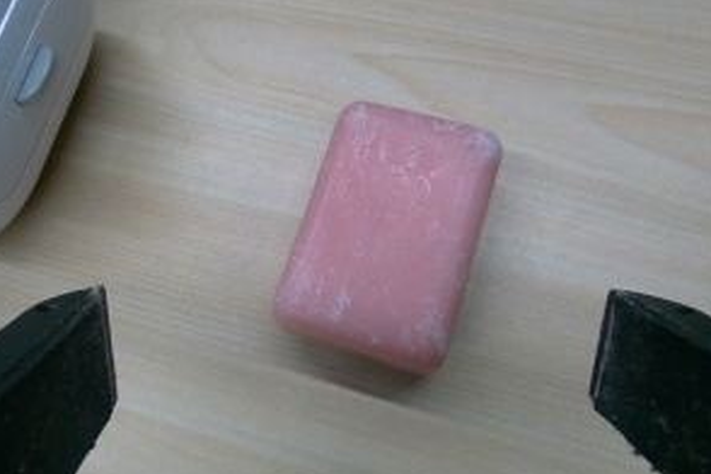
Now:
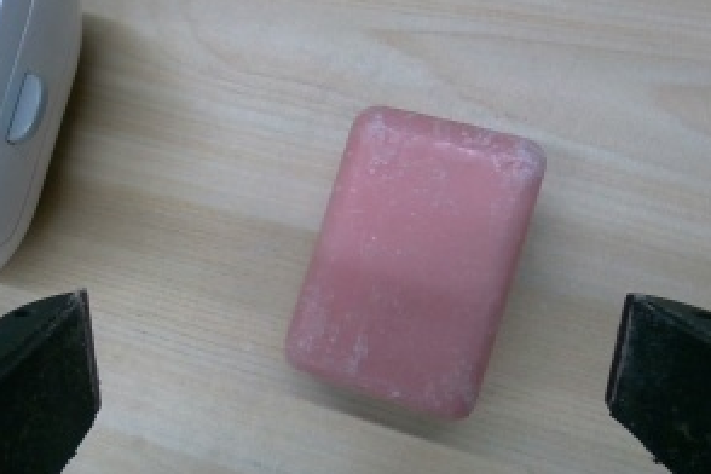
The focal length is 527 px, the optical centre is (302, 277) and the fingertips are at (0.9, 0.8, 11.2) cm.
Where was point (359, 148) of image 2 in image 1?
[344, 131]
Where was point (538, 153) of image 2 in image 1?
[495, 140]
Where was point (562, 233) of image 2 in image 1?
[516, 220]
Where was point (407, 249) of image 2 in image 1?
[386, 214]
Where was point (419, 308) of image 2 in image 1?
[396, 263]
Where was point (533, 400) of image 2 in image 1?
[495, 366]
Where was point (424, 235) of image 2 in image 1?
[400, 203]
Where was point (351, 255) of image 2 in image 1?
[337, 218]
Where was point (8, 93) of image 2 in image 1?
[22, 58]
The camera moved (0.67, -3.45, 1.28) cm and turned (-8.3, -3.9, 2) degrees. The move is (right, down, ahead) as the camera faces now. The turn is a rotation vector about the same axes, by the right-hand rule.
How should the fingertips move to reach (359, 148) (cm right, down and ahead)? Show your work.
In image 1: (344, 131)
Lens distortion: small
Corrected for the turn = (344, 131) rotated by (8.3, 3.9, -2) degrees = (377, 41)
Disparity in y = 41 - 148 = -107 px
Pixels from centre = 41 - 277 = -236 px
Depth = (focal length * move down - pixels from centre * move ahead) / disparity = (527 * (-3.45) - (-236) * 1.28) / (-107) = (-1818.15 - (-302.08)) / (-107) = -1516.07 / (-107) = 14.2 cm
Right of the camera = (x - centre x) * depth / focal length = (359 - 302) * 14.2 / 527 = 1.5 cm
Down from the camera = (y - centre y) * depth / focal length = (148 - 277) * 14.2 / 527 = -3.5 cm
Offset = (right, down, depth) - fingertips = (1.5, -3.5, 14.2) - (0.9, 0.8, 11.2) = (0.6, -4.3, 3.0) cm
Would closing now pinch that exact spot? no
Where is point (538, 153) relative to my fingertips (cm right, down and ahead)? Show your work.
In image 1: (495, 140)
Lens distortion: small
Corrected for the turn = (495, 140) rotated by (8.3, 3.9, -2) degrees = (542, 41)
Disparity in y = 41 - 153 = -112 px
Pixels from centre = 41 - 277 = -236 px
Depth = (focal length * move down - pixels from centre * move ahead) / disparity = (527 * (-3.45) - (-236) * 1.28) / (-112) = (-1818.15 - (-302.08)) / (-112) = -1516.07 / (-112) = 13.5 cm
Right of the camera = (x - centre x) * depth / focal length = (538 - 302) * 13.5 / 527 = 6.0 cm
Down from the camera = (y - centre y) * depth / focal length = (153 - 277) * 13.5 / 527 = -3.2 cm
Offset = (right, down, depth) - fingertips = (6.0, -3.2, 13.5) - (0.9, 0.8, 11.2) = (5.1, -4.0, 2.3) cm
Would closing now pinch that exact spot? no
